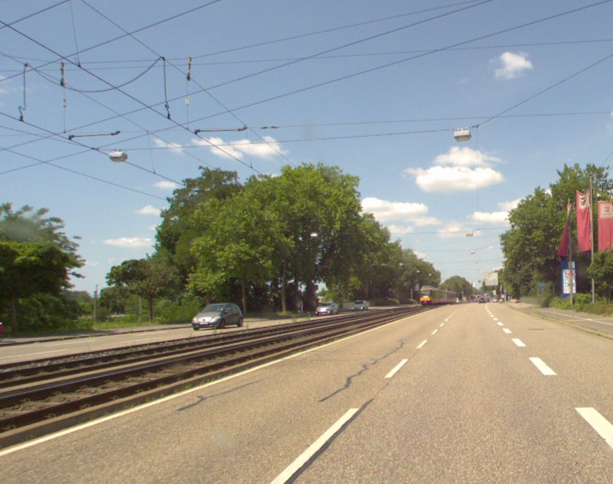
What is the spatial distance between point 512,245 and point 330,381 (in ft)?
151

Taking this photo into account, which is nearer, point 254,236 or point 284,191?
point 254,236

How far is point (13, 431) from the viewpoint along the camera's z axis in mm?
6819

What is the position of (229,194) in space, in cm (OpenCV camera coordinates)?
(-776, -512, 6718)

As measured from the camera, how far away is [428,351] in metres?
14.4

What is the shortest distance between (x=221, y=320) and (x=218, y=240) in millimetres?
19448

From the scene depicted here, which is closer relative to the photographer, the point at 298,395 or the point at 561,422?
the point at 561,422

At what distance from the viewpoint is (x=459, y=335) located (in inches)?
779

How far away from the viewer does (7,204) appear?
2074 inches

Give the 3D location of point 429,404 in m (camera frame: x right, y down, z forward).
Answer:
(1.72, 2.25, 7.24)

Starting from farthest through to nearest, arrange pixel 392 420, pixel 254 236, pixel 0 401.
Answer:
pixel 254 236 > pixel 0 401 > pixel 392 420

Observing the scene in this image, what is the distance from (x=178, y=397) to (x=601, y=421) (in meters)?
6.44

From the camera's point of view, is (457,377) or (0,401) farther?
(0,401)

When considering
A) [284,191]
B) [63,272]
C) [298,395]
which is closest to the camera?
[298,395]

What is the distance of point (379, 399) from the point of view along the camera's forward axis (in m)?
7.80

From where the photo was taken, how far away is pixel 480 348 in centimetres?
1445

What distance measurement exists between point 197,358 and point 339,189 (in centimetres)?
5761

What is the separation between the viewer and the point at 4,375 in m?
14.3

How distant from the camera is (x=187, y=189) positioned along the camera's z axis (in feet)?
211

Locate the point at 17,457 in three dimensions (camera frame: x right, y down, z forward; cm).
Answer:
(-271, 214, 617)

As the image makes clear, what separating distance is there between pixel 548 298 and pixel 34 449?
5579 centimetres

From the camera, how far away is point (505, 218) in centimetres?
5562

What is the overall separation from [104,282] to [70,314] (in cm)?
1561
